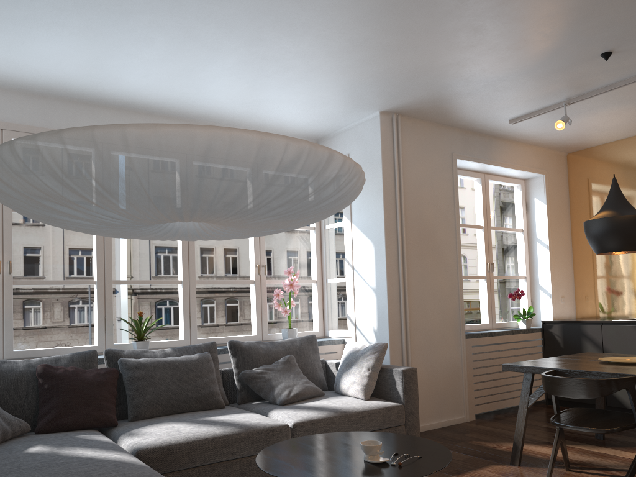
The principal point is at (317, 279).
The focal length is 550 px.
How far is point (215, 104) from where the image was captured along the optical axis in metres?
4.46

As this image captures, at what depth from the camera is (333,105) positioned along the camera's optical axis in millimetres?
4579

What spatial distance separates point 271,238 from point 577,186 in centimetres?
4902

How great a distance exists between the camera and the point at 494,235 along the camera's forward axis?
50.4 metres

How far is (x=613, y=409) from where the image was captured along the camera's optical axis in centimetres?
526

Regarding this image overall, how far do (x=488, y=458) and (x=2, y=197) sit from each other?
11.2 ft

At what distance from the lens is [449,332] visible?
507cm

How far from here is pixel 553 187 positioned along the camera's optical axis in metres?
6.16

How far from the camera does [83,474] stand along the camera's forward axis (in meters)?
2.34

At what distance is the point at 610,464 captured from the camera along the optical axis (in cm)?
367

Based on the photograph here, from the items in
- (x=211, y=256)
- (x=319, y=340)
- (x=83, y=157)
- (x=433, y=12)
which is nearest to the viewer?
(x=83, y=157)

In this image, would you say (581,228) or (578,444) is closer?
(578,444)

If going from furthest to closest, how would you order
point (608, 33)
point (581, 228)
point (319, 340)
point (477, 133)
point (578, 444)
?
point (581, 228) > point (477, 133) > point (319, 340) > point (578, 444) > point (608, 33)

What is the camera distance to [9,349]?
3890 mm

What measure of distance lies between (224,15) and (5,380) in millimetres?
2495

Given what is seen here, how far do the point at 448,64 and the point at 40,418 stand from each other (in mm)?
3507

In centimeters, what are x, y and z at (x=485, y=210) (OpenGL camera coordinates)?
(178, 73, -583)

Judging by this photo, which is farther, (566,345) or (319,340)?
(566,345)

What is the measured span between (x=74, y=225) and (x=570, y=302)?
562cm

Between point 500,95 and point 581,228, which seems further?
point 581,228

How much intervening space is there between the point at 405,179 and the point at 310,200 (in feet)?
10.1

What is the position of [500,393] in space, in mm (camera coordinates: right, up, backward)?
(1824, -1137, -5497)

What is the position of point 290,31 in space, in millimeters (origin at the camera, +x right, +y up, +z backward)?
(-168, 1502, -3329)
